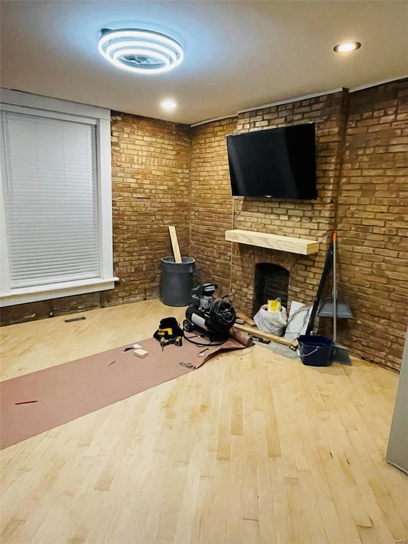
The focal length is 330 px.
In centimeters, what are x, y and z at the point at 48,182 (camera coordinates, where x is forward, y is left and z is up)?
(418, 198, 113)

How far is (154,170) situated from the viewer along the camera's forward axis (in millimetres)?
5051

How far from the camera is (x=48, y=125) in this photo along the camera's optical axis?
4.07 metres

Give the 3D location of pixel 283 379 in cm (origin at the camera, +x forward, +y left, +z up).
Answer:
(308, -74, -100)

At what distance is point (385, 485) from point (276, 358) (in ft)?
5.26

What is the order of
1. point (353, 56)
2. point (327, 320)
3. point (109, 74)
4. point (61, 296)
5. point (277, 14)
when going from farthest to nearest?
point (61, 296) → point (327, 320) → point (109, 74) → point (353, 56) → point (277, 14)

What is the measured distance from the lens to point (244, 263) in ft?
15.1

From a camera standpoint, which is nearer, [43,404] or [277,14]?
[277,14]

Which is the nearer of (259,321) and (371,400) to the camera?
(371,400)

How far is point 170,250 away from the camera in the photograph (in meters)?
5.47

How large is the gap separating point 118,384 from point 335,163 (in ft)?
10.0

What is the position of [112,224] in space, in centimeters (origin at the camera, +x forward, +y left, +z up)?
(478, 133, 69)

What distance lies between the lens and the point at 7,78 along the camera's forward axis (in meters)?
3.29

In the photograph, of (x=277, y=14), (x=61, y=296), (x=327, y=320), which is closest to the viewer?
(x=277, y=14)

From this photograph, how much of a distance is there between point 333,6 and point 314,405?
2.72 m

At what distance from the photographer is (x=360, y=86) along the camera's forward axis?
126 inches

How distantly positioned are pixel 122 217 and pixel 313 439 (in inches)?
149

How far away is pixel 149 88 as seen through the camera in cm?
340

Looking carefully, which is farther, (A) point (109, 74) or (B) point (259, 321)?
(B) point (259, 321)

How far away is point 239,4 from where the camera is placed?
6.07 feet

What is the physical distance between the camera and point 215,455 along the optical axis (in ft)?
7.02

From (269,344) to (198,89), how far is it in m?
2.88

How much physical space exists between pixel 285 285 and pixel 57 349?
2.91 m
